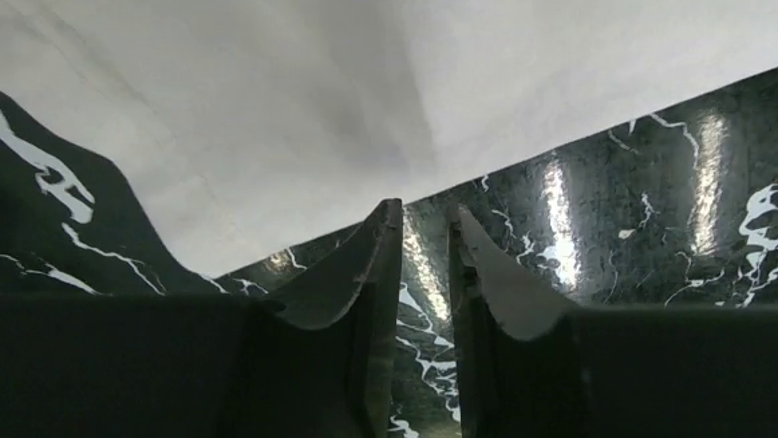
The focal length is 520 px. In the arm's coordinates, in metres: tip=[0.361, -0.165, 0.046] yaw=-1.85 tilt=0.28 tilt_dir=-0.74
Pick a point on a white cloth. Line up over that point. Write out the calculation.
White cloth: at (301, 28)
Going straight down, the gripper lands at: (412, 148)
Offset right in the image ≈ -0.031 m
Offset up in the image ≈ 0.044 m
Image right, in the arm's axes = (cos(yaw), sin(yaw)) = (cos(-1.85), sin(-1.85)) = (-0.276, -0.961)
Image up, in the arm's axes = (-sin(yaw), cos(yaw)) = (0.961, -0.276)
Move = offset right × image right + offset up × image up = -0.031 × (-0.276, -0.961) + 0.044 × (0.961, -0.276) = (0.051, 0.018) m
Target = tip + move = (0.361, -0.165) + (0.051, 0.018) = (0.412, -0.147) m
Distance to move = √(0.051² + 0.018²) = 0.054 m
Lined up already (within 0.02 m)? 0.054 ≥ 0.02, so no
